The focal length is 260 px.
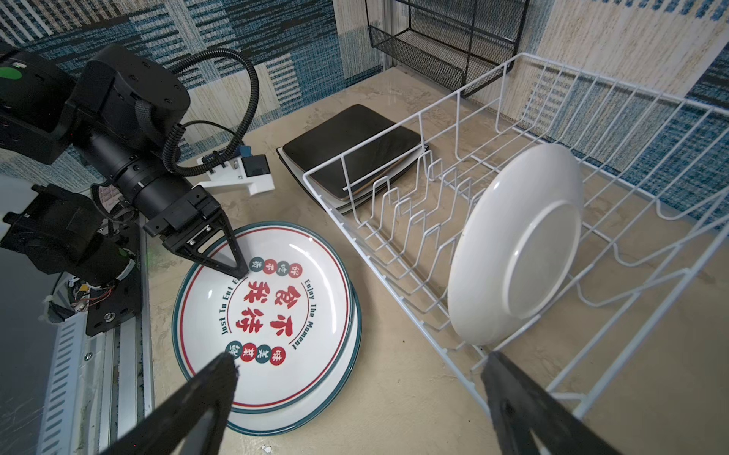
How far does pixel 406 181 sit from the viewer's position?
46.7 centimetres

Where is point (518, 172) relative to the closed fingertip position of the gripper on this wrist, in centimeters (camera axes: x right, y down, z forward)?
(12.3, -8.8, 10.5)

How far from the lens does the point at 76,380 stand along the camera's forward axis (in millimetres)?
332

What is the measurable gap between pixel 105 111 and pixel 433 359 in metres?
0.410

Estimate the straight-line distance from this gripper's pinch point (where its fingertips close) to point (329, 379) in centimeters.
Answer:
21.2

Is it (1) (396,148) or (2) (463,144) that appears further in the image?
(2) (463,144)

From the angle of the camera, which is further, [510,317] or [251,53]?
[251,53]

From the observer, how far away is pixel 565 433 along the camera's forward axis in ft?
0.198

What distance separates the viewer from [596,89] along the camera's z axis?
0.410m

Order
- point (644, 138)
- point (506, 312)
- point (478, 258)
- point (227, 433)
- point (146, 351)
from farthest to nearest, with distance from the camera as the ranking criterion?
point (644, 138) > point (146, 351) > point (227, 433) > point (506, 312) > point (478, 258)

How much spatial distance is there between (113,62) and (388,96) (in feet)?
1.782

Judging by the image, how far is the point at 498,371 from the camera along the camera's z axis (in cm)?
8.6

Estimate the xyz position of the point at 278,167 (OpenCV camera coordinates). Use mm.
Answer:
(-173, -112, 541)

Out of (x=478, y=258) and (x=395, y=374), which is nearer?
(x=478, y=258)

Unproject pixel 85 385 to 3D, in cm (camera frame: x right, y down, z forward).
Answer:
(-35.3, 19.3, 32.8)

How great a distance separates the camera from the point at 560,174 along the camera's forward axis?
0.209 m

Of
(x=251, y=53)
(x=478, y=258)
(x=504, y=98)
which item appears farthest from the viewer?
(x=251, y=53)

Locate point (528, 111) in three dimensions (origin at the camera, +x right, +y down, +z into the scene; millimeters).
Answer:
(337, -212, 513)

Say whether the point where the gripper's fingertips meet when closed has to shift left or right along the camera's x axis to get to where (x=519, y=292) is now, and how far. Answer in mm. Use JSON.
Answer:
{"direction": "right", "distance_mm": 143}

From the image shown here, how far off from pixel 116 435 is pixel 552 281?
506mm

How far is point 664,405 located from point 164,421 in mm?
407

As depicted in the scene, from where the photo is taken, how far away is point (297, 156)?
0.480 meters

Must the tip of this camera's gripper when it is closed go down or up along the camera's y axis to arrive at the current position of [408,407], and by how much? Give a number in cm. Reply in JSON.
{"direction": "down", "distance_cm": 13.3}

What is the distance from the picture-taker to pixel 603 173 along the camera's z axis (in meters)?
0.405

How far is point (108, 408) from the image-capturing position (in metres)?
0.311

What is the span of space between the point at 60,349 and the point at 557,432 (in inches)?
22.34

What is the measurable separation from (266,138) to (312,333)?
47.3cm
